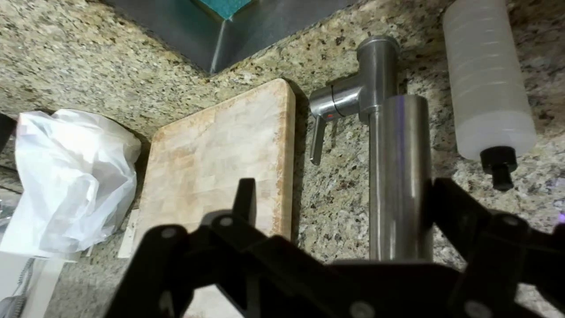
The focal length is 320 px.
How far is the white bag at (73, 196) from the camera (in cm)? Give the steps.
Actual size ~ 32.5 cm
Opposite edges: (69, 253), (80, 111)
Apparent size = sqrt((80 - 69)**2 + (253 - 111)**2) = 142 px
Distance = focal length * actual size / apparent size = 320 * 32.5 / 142 = 73.2 cm
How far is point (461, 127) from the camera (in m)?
0.31
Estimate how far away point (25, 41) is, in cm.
50.5
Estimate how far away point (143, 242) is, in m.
0.10
